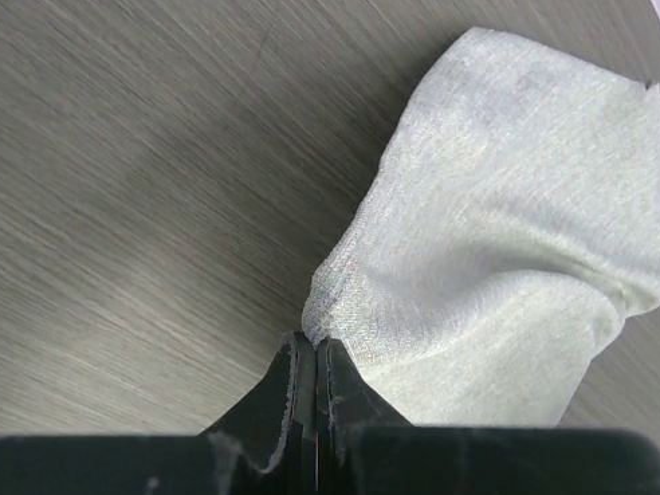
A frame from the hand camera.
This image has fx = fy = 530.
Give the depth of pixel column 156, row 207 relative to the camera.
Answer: 26.1 centimeters.
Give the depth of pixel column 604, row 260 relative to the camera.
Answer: 41.9 centimeters.
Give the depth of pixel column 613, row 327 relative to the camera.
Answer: 44.3 centimeters.
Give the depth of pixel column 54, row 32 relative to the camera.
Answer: 23.1 centimeters.
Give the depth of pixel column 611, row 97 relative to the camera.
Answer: 41.1 centimeters.
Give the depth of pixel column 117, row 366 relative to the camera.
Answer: 25.8 centimeters.
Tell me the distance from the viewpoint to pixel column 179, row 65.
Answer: Its depth is about 26.0 centimeters.
